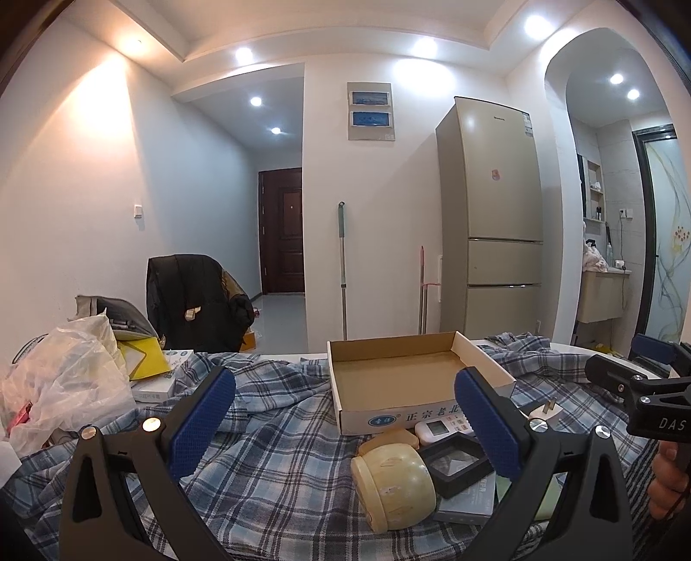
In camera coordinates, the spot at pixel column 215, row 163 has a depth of 263.9 cm.
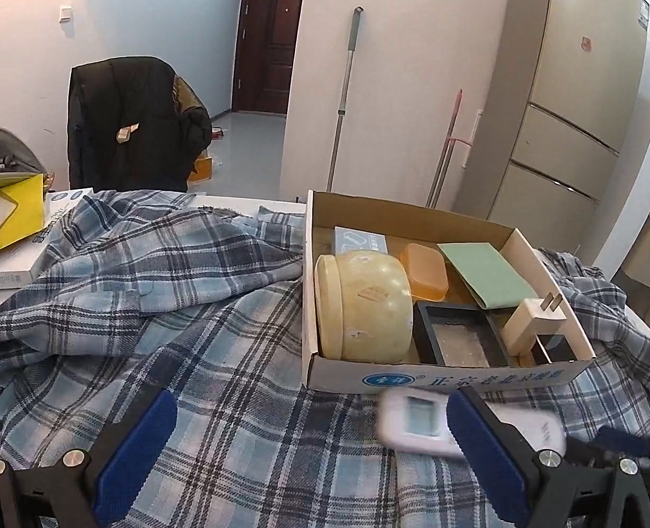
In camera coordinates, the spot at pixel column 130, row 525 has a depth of 9.7 cm.
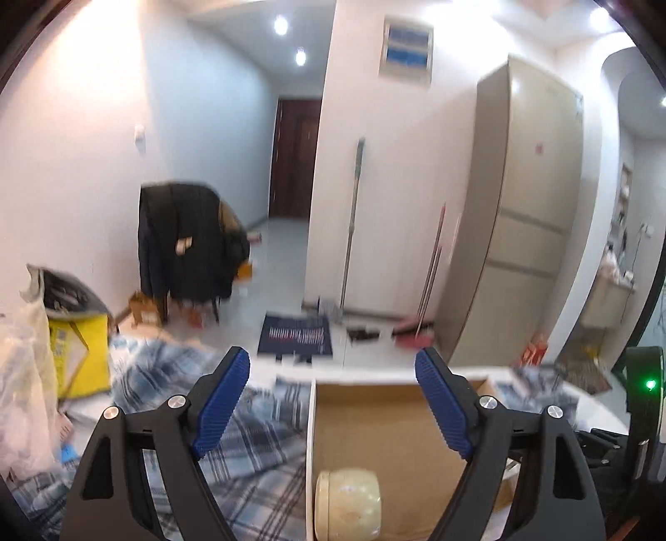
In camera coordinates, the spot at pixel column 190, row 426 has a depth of 6.4 cm.
